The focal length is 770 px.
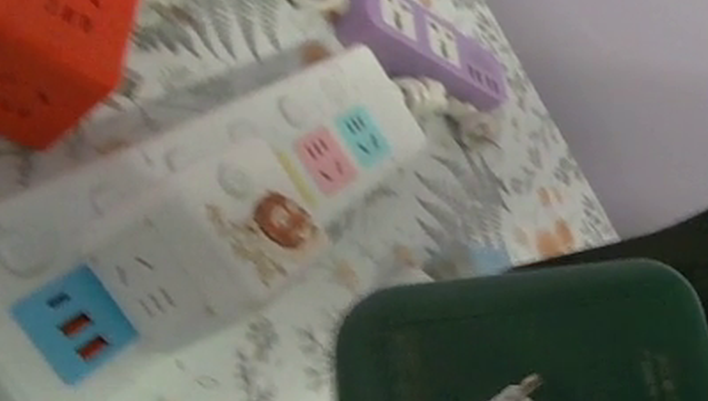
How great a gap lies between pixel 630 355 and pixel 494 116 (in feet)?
1.84

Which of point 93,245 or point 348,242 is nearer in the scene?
point 93,245

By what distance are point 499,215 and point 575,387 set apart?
1.632 feet

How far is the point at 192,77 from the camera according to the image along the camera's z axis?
1.401 ft

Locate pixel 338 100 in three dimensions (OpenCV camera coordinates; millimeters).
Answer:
(-7, -58, 456)

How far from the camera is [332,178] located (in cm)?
42.5

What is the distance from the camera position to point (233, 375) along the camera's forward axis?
369 mm

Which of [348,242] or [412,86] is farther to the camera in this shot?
[412,86]

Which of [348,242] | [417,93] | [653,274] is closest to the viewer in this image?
[653,274]

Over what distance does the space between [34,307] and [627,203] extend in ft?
2.09

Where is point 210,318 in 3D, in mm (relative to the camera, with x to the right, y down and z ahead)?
(-49, 42, 288)

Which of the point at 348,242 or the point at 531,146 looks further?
the point at 531,146

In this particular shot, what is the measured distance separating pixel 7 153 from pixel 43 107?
0.03 meters

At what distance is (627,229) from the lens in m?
0.79

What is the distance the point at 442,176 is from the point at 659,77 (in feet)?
1.00

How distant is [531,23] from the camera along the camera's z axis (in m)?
0.77

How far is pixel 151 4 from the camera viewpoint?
0.40 m

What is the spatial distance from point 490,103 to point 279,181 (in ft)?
1.10

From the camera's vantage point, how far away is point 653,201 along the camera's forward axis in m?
0.77

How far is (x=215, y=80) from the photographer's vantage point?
0.44 meters

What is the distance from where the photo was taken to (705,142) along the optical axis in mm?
718

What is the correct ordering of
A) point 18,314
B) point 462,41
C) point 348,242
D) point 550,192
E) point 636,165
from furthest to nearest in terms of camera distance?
point 636,165 → point 550,192 → point 462,41 → point 348,242 → point 18,314

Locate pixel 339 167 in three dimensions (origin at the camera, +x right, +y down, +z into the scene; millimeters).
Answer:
(-6, -18, 433)
